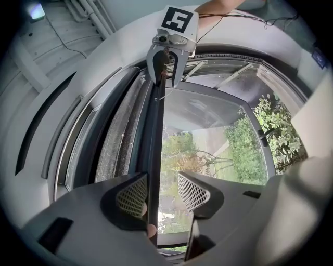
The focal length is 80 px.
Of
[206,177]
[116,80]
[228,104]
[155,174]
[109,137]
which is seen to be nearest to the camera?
[206,177]

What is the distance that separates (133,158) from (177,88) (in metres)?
0.465

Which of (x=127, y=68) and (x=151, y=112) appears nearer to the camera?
(x=151, y=112)

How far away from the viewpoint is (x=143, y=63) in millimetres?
348

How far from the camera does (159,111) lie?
136 millimetres

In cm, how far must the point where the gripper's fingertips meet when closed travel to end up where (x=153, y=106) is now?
11.1

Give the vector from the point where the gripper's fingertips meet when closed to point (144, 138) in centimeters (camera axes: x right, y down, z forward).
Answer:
(-4.0, -4.6, 0.7)

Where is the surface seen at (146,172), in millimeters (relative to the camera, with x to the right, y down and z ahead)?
(-25, 52, 96)

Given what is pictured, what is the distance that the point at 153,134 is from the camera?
0.118 metres

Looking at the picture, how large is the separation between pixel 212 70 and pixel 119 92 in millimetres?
499

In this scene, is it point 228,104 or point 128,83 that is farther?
point 228,104

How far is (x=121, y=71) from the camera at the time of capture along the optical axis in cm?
37.7

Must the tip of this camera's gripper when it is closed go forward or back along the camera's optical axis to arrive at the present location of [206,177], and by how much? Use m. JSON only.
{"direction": "back", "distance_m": 0.046}

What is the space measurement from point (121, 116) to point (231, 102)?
0.697m

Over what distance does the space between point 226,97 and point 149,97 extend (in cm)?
58.1

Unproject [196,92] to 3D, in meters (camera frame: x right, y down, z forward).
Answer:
(0.195, -0.258, 0.447)

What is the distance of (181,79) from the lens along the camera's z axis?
40.6cm

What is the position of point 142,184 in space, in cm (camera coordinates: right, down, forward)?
(-2.5, 5.8, 7.7)

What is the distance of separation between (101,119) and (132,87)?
6.65 inches

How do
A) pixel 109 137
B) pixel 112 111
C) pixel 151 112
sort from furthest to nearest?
pixel 112 111 → pixel 109 137 → pixel 151 112

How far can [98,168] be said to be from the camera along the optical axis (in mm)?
127

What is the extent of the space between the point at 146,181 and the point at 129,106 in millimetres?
161

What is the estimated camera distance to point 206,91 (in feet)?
1.434

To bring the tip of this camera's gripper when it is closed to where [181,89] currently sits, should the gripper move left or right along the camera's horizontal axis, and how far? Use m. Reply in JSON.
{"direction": "right", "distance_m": 0.088}

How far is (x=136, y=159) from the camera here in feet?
0.339

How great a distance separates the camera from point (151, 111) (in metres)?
0.135

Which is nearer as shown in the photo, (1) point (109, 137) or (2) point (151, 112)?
(2) point (151, 112)
